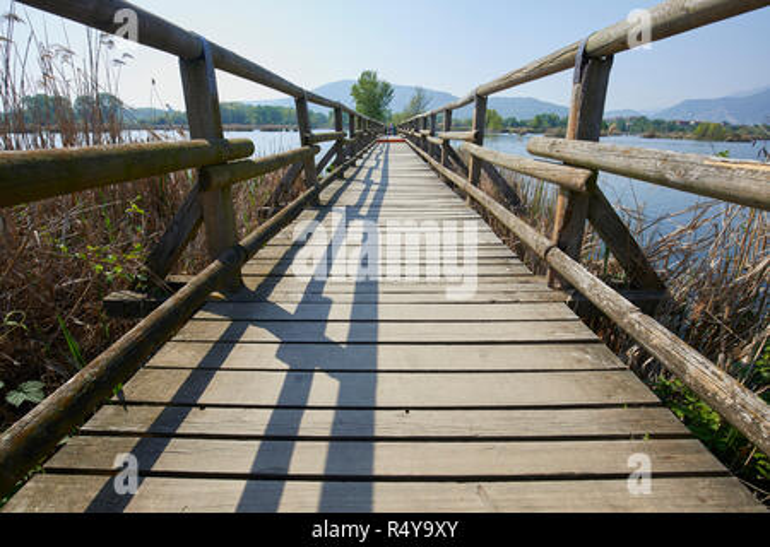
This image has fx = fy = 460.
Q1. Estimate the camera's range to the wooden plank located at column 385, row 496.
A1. 108.3 centimetres

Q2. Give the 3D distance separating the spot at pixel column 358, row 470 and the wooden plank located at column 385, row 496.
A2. 9.5 centimetres

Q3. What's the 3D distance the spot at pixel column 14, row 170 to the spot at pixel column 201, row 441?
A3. 75.9 centimetres

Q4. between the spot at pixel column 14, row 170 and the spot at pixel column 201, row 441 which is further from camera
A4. The spot at pixel column 201, row 441

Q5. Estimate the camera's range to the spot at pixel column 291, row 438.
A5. 123.1 centimetres

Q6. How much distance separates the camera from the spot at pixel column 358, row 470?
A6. 114.0 centimetres

